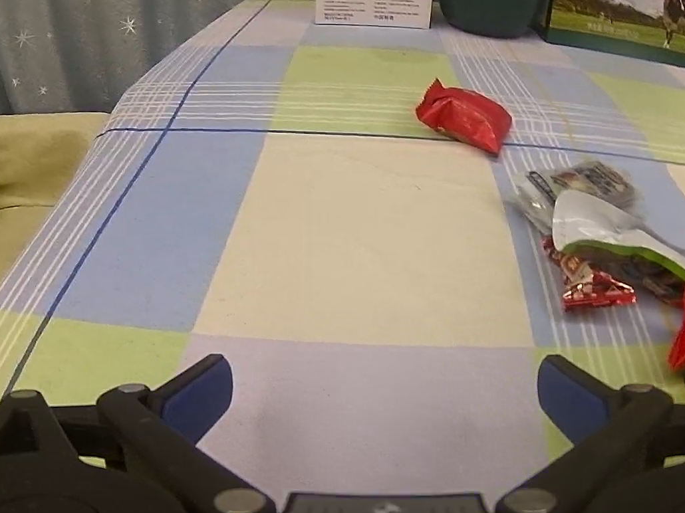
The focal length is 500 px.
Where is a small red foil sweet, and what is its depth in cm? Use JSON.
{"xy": [460, 114], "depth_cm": 32.0}
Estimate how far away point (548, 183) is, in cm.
26.4
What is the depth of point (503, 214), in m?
0.275
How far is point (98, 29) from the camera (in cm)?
73.6
